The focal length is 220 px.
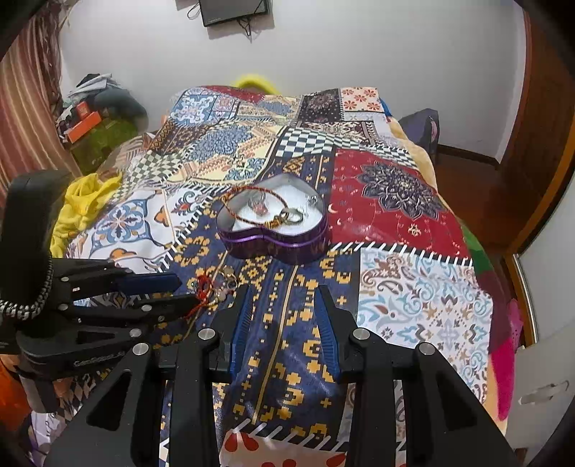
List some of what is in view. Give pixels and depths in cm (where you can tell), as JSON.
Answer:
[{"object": "red cord bracelet", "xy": [203, 284]}, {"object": "orange box", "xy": [84, 124]}, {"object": "purple heart-shaped tin", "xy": [277, 244], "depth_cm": 17.8}, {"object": "yellow cloth", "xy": [83, 205]}]

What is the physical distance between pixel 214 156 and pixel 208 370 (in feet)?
1.110

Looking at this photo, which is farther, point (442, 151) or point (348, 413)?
point (442, 151)

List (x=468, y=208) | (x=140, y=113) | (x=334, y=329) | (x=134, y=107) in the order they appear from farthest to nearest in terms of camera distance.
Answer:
1. (x=140, y=113)
2. (x=134, y=107)
3. (x=468, y=208)
4. (x=334, y=329)

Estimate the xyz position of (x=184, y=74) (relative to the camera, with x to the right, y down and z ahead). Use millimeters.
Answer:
(-665, -1126, 1120)

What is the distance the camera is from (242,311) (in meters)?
0.095

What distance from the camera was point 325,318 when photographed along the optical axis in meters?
0.094

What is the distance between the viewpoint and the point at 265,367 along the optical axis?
13.0 centimetres

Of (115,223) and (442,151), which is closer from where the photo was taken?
(115,223)

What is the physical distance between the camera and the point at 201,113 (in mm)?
570

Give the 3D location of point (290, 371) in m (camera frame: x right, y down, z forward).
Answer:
(0.007, 0.088, 0.126)

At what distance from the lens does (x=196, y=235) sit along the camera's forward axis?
0.783 ft

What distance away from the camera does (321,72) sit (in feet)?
3.528

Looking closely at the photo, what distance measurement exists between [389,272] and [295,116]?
625mm

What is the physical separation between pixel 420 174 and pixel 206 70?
147.6 centimetres

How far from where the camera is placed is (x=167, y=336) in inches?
6.07

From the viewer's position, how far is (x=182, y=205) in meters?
0.284
